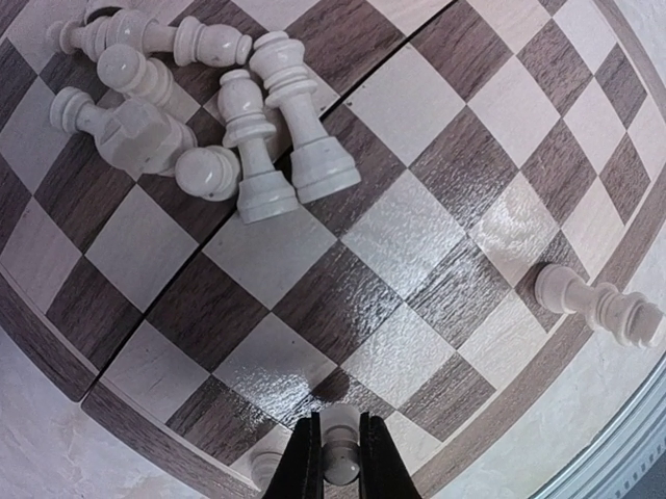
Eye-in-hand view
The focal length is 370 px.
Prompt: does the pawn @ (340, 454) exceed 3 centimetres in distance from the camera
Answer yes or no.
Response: Yes

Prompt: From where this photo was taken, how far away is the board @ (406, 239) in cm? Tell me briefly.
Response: 11.4 centimetres from the camera.

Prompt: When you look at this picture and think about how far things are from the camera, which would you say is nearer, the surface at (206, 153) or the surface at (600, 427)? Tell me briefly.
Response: I'd say the surface at (206, 153).

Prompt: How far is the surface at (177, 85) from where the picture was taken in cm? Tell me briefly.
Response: 9.7 centimetres.

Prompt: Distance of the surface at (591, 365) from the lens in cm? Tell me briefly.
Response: 16.9 centimetres or so.

